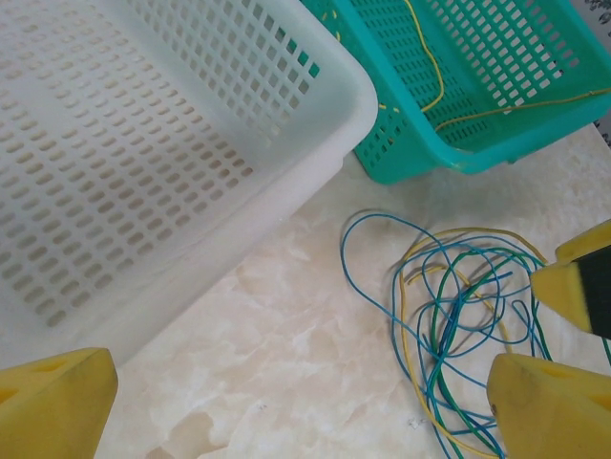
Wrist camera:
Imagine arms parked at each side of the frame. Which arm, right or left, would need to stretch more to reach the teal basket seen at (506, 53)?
left
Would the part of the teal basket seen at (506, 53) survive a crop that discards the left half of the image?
yes
